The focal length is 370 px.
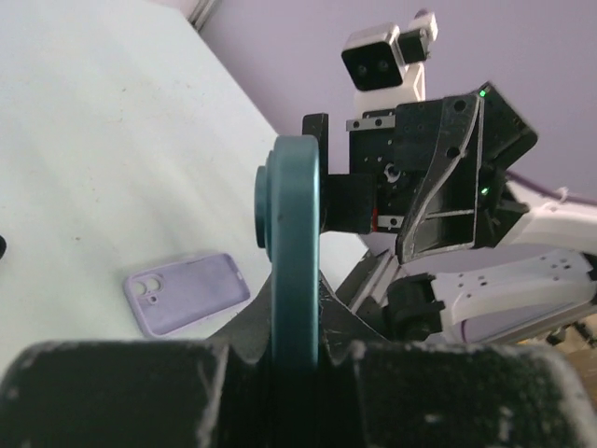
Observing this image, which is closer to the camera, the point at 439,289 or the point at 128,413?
the point at 128,413

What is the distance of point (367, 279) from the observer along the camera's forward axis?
723 mm

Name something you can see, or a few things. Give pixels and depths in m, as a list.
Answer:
- phone (297, 234): 0.072 m

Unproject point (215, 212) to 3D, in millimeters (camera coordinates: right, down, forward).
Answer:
(-121, -19, 526)

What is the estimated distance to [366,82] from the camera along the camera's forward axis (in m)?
0.292

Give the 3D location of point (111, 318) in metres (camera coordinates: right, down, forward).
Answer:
(-0.179, 0.089, 0.348)

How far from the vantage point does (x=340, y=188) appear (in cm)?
30.6

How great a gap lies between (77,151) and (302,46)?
0.544 metres

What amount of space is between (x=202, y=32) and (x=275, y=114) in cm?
26.7

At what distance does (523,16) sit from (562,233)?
0.432 meters

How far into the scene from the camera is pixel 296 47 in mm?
797

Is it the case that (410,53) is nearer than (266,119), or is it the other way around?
(410,53)

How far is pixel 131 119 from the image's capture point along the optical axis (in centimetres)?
51.4

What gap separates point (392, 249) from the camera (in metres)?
0.851

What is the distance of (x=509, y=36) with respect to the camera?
62.3cm

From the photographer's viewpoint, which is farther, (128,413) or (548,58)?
(548,58)

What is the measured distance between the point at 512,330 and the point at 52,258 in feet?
2.529

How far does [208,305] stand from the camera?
0.429m
